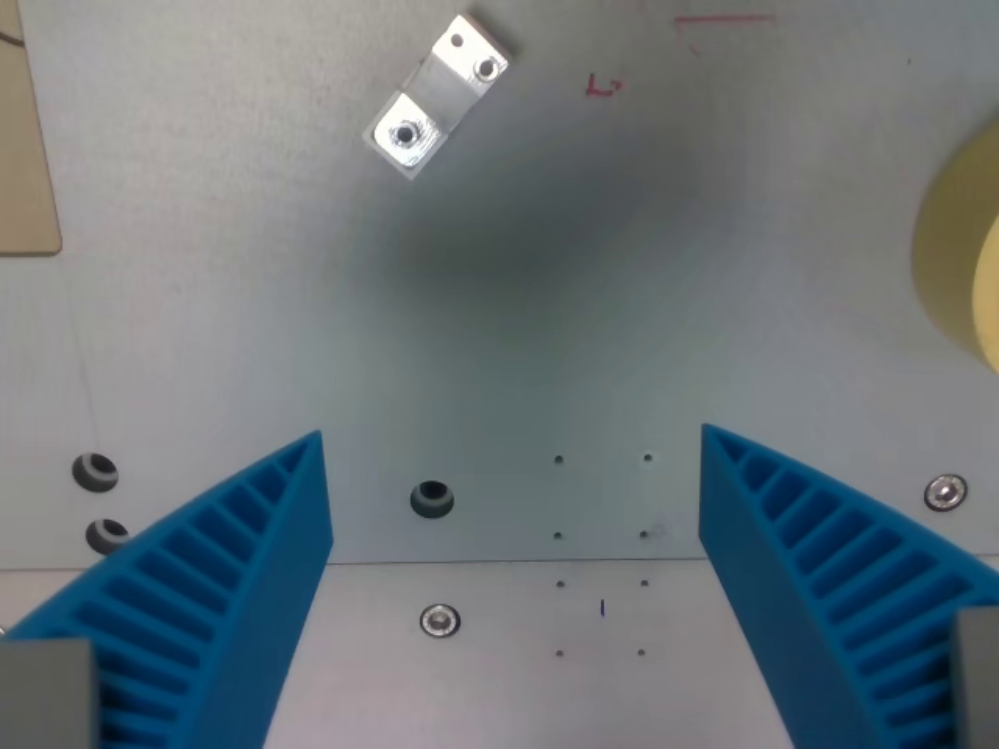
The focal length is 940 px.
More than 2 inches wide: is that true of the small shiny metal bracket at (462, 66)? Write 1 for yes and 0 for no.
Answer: 0
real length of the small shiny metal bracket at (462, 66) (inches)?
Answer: 2.1
